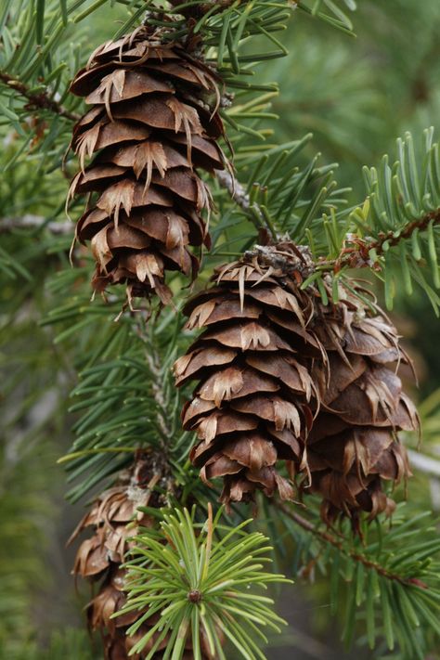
A gripper closing on the brown pine cone @ (145,161) needs an opening of about 3.4 cm.
The photo places the brown pine cone @ (145,161) at a depth of 26.4 cm.
In this image, the depth of the brown branch @ (345,550) is roughly 32.6 cm.
The physical length of the brown pine cone @ (145,161) comes to roughly 6.2 cm.
